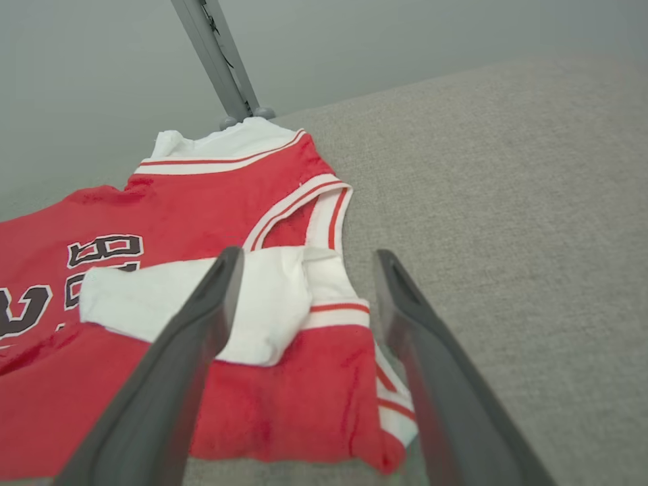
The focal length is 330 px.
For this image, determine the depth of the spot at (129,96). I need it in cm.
56.4 centimeters

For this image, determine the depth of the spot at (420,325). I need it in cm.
7.9 centimeters

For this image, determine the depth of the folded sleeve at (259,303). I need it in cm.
15.4 centimeters

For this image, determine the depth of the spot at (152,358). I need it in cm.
6.6 centimeters

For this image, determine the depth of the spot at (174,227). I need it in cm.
23.2 centimeters

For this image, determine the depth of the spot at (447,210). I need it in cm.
19.2 centimeters

